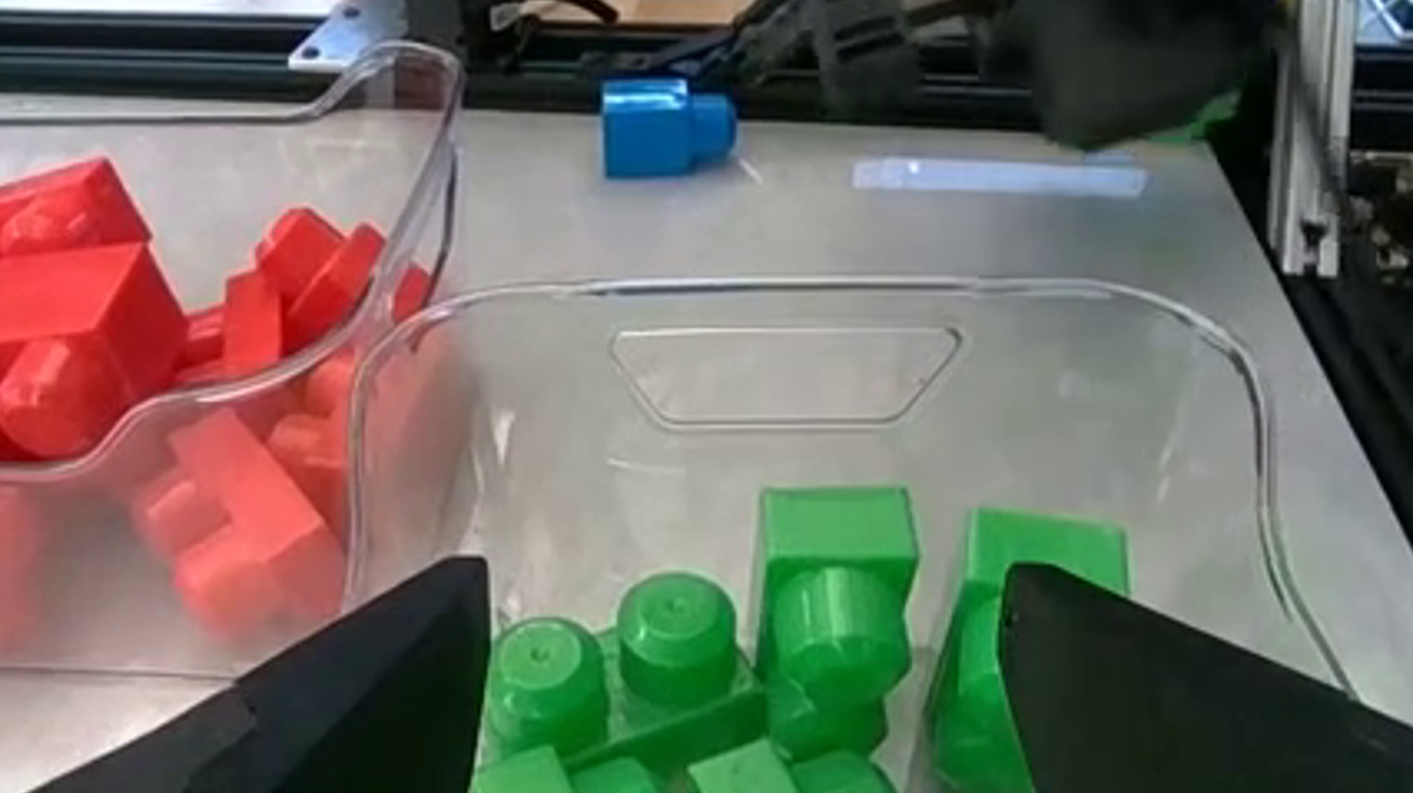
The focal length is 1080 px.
<question>How far does the camera sit from the stray green block @ (840, 532)?
Options: 5 in | 8 in</question>
<answer>8 in</answer>
<question>How much jaw opening does the stray green block @ (840, 532) require? Give it in inches. A rough figure will do.</question>
<answer>1 in</answer>
<question>In this image, is the small blue plastic toy brick narrower than 3 in?
Options: Yes | No</question>
<answer>Yes</answer>
